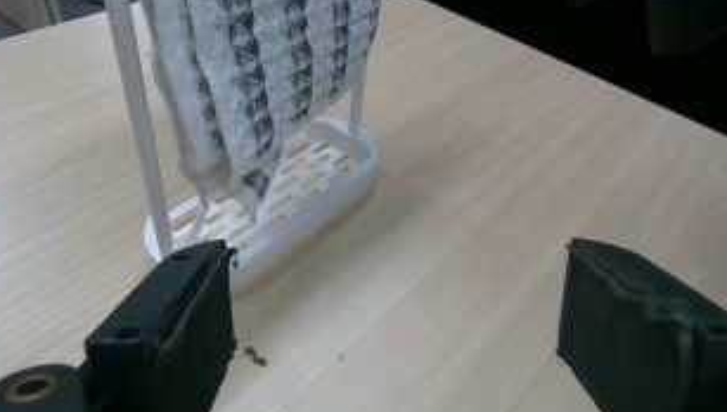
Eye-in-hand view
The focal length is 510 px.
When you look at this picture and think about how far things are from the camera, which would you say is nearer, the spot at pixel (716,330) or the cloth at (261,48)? the spot at pixel (716,330)
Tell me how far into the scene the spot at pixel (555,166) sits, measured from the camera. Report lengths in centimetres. 39.9 cm
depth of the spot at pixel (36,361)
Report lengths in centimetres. 23.4 cm
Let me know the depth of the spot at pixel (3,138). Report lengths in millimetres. 343 mm
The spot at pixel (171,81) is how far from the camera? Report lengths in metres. 0.172 m
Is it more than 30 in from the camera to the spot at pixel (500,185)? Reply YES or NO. NO
